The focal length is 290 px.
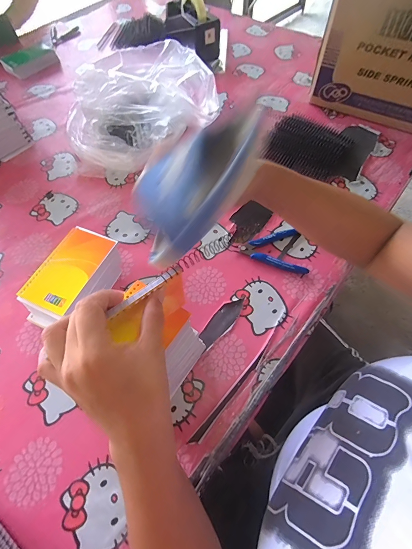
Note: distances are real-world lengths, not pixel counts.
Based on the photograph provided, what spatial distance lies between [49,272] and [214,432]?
0.311 metres

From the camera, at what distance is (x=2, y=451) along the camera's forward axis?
361 mm

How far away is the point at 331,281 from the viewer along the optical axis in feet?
1.524

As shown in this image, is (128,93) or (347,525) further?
(128,93)

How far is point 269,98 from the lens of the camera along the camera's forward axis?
2.363ft

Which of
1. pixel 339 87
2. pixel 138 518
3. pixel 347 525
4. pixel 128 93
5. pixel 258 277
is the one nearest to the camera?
pixel 347 525

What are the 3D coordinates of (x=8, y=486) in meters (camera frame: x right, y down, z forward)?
(-0.229, 0.247, 0.341)

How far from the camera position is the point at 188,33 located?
76.8cm

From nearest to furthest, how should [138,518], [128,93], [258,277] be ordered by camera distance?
1. [138,518]
2. [258,277]
3. [128,93]

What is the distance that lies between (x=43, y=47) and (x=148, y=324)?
3.528ft

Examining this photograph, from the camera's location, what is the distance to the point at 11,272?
0.490 m

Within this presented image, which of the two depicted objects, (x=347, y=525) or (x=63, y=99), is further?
(x=63, y=99)

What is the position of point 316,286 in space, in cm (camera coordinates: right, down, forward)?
(17.3, 1.9, 46.1)

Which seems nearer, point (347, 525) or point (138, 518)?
point (347, 525)

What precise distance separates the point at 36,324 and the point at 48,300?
0.209 feet

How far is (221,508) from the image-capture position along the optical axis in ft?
1.390

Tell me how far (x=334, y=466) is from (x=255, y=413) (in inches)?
6.69

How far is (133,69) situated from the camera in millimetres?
669

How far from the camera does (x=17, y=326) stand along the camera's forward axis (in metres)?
0.441

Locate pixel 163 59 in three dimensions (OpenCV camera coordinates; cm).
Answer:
(-9.5, -48.3, 65.3)

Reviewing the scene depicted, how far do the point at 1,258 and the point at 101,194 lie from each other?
0.210 metres

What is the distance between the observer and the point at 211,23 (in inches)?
30.15
